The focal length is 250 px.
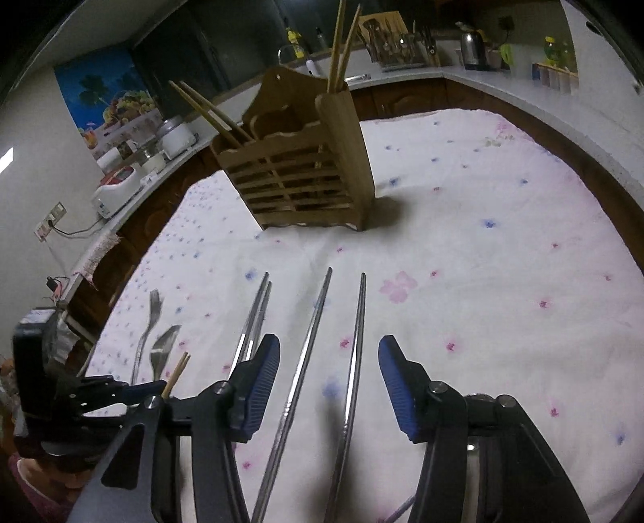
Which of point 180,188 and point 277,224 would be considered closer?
point 277,224

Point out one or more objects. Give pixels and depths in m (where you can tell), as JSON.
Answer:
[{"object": "rice cooker", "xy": [177, 135], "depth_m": 1.316}, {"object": "kitchen counter", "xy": [503, 77]}, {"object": "wooden utensil holder", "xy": [298, 177], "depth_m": 0.228}, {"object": "white flowered cloth", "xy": [483, 241], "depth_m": 0.185}]

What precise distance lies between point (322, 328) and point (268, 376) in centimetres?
9.4

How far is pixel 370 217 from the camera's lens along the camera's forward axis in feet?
0.84

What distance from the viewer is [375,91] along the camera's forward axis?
2.996 feet

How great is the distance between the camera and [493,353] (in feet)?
0.42

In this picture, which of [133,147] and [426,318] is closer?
[426,318]

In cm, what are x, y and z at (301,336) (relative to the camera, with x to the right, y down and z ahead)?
(-2.0, 4.8, 18.9)

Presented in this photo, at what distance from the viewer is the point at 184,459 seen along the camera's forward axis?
13.9cm

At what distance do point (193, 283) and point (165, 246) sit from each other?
0.21m

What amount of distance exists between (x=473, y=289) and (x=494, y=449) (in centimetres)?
13.6

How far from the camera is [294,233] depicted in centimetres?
28.2

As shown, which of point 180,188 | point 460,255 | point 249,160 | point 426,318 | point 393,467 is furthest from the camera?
point 180,188

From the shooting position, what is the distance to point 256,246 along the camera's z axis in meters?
0.29

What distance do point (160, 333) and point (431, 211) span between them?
344 mm

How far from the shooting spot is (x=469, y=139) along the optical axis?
0.31 meters

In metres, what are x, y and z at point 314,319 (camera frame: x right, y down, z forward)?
(-0.010, 0.035, 0.197)

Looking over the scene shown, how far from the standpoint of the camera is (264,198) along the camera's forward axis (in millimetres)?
273
